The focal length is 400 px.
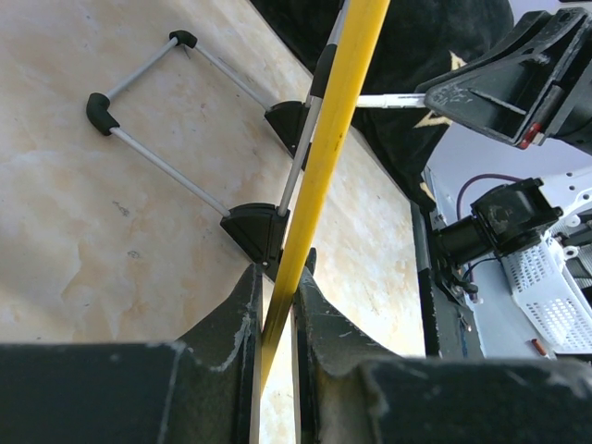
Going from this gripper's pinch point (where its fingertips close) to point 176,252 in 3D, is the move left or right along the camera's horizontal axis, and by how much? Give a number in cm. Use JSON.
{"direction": "left", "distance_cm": 5.8}

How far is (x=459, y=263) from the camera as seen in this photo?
0.604 metres

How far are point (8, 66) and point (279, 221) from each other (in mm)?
162

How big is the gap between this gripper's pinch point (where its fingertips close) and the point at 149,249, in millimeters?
86

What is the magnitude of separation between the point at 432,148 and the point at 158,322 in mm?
538

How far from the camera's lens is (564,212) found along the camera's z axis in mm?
527

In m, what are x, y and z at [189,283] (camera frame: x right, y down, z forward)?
(-0.058, 0.033, 0.212)

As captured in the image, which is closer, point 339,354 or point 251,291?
point 339,354

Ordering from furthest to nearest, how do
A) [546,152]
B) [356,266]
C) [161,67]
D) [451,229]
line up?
[546,152] > [451,229] > [356,266] > [161,67]

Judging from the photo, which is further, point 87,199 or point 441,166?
point 441,166

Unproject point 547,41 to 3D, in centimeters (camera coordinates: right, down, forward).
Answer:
(18.0, -13.0, 29.3)

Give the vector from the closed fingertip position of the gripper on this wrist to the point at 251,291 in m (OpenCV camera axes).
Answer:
(-0.005, 0.001, -0.036)

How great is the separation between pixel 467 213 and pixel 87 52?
2.825 feet

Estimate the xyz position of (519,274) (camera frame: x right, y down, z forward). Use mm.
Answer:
(497, 117, 910)

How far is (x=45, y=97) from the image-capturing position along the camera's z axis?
19.4 centimetres

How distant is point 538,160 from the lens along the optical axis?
83.6cm

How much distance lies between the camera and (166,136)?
0.254 m

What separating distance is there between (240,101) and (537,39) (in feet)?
0.779

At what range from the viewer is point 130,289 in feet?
0.597

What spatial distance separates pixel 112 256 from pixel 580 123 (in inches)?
14.11

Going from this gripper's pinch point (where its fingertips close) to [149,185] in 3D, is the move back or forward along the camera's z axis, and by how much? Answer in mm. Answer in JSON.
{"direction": "forward", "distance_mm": 73}

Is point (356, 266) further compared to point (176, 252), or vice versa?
point (356, 266)

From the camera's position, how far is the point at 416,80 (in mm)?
552

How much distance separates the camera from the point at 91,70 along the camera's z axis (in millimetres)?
228

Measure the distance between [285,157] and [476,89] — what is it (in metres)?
0.166

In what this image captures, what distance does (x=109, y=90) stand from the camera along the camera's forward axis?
0.767 feet

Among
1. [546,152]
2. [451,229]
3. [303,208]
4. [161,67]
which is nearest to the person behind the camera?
[303,208]
